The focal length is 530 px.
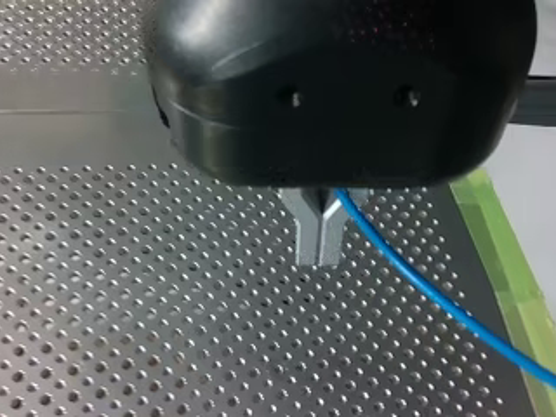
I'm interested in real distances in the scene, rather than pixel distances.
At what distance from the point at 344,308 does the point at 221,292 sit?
0.372 ft

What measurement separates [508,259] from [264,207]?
25.2 centimetres

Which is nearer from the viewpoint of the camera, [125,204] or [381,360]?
[381,360]

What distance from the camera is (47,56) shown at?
566 millimetres

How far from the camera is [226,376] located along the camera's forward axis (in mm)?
431

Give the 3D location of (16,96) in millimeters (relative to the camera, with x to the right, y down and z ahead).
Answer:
(-261, -112, 534)

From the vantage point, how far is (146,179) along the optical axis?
0.510 meters

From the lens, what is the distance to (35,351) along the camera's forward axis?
0.413 metres

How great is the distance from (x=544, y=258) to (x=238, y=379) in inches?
13.42

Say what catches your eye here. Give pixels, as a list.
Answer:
- cable (447, 304)

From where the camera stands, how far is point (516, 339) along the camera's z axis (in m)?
0.491

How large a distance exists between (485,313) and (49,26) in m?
0.545

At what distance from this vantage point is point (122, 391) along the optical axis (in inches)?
16.10

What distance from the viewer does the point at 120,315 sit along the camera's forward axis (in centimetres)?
43.9

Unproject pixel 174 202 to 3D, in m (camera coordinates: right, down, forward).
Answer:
(-0.098, -0.006, 0.503)

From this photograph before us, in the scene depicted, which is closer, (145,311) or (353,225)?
(145,311)

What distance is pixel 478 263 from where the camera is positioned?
0.526 metres

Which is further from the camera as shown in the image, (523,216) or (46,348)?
(523,216)
